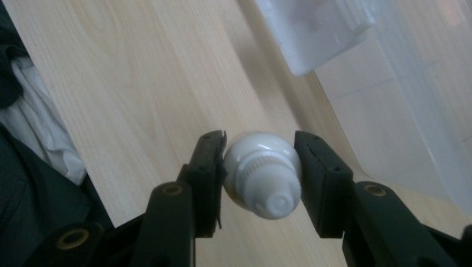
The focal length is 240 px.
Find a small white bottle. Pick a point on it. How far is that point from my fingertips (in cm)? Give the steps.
Where the fingertips would meet: at (254, 147), depth ~ 11.2 cm
Small white bottle: at (261, 162), depth ~ 8.0 cm
Ahead = object depth - fingertip depth = 8.0 - 11.2 = -3.2 cm
Right of the fingertips ~ 0.0 cm
Down from the fingertips ~ 0.3 cm
Distance = sqrt(ahead**2 + right**2 + down**2) = sqrt((-3.2)**2 + 0.0**2 + 0.3**2) = 3.2 cm
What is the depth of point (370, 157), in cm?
22.1
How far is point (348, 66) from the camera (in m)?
0.22
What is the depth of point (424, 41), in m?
0.23
